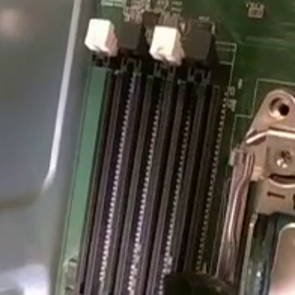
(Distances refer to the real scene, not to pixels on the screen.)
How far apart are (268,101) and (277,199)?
26 mm

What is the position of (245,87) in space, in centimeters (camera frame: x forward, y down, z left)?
(16.2, -1.6, -2.7)

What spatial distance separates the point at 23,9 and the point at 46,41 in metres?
0.013

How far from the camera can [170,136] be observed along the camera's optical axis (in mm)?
170

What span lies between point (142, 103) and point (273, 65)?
0.128ft

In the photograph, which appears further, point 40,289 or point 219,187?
point 40,289

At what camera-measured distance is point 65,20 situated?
0.175 metres

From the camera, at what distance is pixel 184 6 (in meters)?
0.169

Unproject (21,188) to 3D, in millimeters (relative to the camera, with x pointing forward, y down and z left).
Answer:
(171, 12, 36)

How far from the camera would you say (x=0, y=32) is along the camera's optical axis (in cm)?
15.1

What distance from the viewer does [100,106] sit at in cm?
17.8

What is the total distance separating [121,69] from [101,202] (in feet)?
0.134

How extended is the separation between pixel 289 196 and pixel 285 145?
13mm

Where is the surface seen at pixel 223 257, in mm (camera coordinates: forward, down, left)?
(164, 30, -21)

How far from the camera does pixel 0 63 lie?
6.04 inches

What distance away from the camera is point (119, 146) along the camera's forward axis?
17.6 centimetres

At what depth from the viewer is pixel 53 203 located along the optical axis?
0.183m

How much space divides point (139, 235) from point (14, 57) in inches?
2.45

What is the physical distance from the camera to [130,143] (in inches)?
6.87
